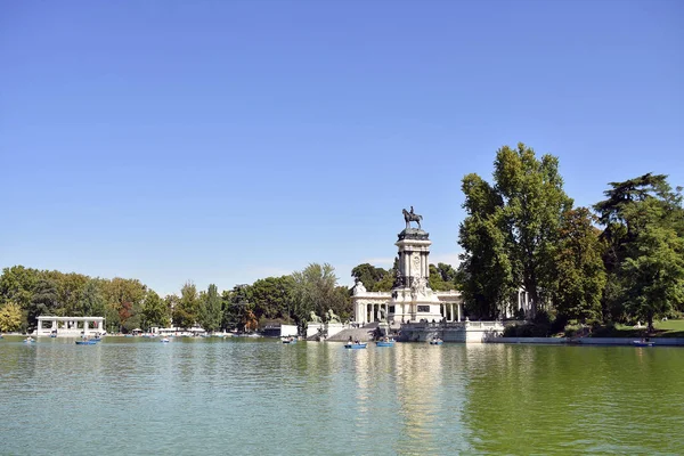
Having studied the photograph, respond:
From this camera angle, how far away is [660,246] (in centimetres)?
4981

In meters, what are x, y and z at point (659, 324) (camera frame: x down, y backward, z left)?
(7.79, -56.12, -25.67)

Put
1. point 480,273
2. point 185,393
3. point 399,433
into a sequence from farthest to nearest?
point 480,273 > point 185,393 > point 399,433

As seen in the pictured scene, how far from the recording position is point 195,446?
16188 millimetres

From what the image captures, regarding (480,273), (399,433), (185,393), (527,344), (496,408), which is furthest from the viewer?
(480,273)

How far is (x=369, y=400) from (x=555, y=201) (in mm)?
47166

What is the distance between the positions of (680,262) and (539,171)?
22949 millimetres

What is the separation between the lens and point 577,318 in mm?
58156

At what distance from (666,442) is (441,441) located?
5.05 metres

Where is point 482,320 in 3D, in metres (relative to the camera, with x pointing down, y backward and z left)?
(9.55, -71.31, -14.46)

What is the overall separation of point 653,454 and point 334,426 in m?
7.71

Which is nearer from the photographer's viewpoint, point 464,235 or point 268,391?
point 268,391

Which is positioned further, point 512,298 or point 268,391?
point 512,298

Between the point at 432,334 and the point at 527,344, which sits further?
the point at 432,334

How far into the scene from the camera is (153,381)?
99.5 feet

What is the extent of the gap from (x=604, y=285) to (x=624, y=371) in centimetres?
2965

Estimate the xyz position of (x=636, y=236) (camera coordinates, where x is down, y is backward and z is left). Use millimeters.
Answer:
(721, -58531, -24850)

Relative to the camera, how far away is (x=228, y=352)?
5528cm

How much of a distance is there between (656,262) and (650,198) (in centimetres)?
1301

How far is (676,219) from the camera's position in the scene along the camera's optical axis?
59094mm

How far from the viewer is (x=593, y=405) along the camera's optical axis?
21.1 metres

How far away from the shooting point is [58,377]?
105ft

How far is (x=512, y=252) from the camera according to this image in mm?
65250
